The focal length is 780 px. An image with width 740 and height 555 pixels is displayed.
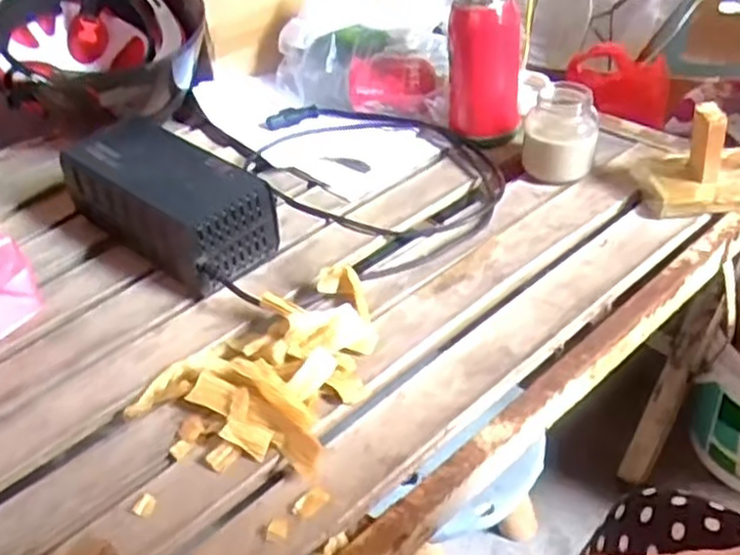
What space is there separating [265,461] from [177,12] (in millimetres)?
617

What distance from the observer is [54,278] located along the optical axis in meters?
0.791

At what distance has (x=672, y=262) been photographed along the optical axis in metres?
0.720

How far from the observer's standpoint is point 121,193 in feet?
2.435

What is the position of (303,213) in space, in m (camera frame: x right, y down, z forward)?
(-0.072, -0.069, 0.838)

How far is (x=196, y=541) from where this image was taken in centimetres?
54.2

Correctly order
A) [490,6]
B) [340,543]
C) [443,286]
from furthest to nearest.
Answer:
[490,6] → [443,286] → [340,543]

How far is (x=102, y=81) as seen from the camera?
0.858 meters

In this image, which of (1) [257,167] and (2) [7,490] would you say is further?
(1) [257,167]

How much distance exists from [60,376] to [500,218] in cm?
44.7

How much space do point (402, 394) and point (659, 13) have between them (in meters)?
0.993

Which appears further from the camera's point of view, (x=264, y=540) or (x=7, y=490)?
(x=7, y=490)

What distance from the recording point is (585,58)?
120.8 cm

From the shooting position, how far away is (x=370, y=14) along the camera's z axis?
1021 mm

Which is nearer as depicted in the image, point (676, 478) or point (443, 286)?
point (443, 286)

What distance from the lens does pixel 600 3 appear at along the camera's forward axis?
4.301ft

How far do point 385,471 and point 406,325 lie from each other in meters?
0.148

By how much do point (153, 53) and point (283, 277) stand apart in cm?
43.2

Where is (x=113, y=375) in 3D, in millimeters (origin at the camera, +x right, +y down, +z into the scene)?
(-219, 84, 665)

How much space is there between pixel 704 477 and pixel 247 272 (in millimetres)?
689

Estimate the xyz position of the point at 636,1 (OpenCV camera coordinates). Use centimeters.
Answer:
(44.0, -45.6, 128.2)

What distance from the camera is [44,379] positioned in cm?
67.3

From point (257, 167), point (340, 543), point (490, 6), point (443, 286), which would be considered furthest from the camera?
point (257, 167)
